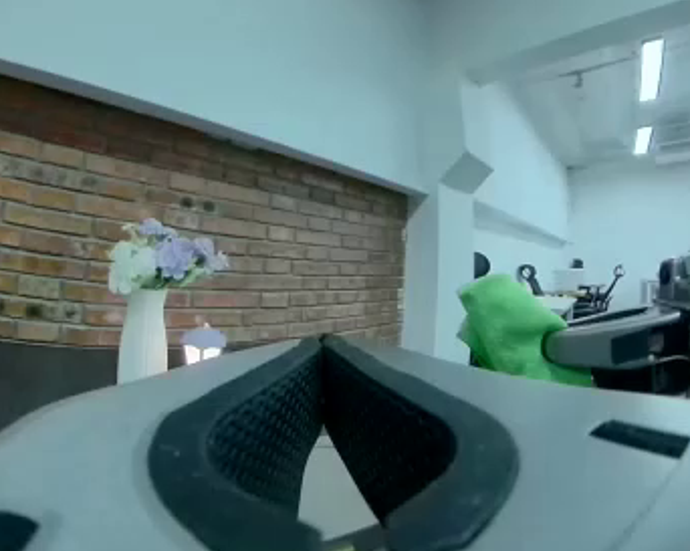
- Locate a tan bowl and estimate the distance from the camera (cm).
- This image doesn't seem to have a tan bowl in it.
- distance camera the spot at 372,245
No need to be exact.
- It's 140 centimeters away.
- For this image, determine the depth of the spot at 533,241. No need to be exact.
- Looks like 333 centimeters.
- how far is the spot at 180,91 from the cloth at 513,325 in real life
No need to be exact.
- Close to 85 centimeters.
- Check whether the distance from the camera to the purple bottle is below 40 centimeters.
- No purple bottle in view, so I can't say.
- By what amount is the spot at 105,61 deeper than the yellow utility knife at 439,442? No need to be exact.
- I'd need a view that shows the yellow utility knife, and this one doesn't.
